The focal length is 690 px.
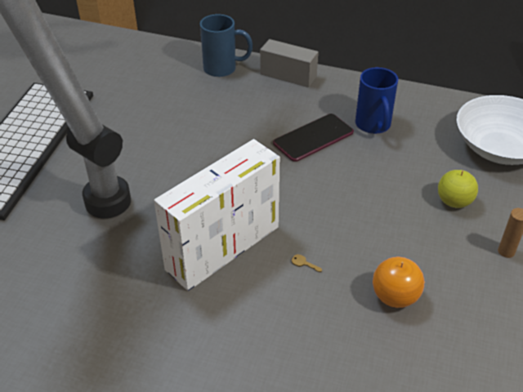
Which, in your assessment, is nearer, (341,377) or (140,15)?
(341,377)

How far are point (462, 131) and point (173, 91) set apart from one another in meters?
0.574

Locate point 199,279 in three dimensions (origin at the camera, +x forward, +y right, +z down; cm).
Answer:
(104.6, -9.3, 12.7)

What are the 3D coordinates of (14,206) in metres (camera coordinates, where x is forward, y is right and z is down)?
(1.165, -0.417, 0.017)

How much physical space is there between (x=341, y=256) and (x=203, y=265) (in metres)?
0.220

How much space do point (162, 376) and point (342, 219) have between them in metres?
0.399

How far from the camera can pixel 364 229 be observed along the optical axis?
113.0cm

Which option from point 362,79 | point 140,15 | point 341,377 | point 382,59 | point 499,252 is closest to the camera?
point 341,377

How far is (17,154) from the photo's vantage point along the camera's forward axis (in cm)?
124.1

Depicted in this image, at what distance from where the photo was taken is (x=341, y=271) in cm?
106.6

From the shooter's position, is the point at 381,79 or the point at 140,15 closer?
the point at 381,79

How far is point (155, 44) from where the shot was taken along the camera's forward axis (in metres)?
1.531

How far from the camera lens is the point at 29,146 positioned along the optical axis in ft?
4.120

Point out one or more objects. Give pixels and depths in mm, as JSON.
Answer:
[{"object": "keyboard", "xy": [28, 143], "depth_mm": 1267}, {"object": "box", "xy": [218, 213], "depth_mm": 989}]

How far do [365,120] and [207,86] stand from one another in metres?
0.340

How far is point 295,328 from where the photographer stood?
0.991 meters

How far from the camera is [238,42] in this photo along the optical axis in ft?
9.502

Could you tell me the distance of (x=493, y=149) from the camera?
126.7 cm
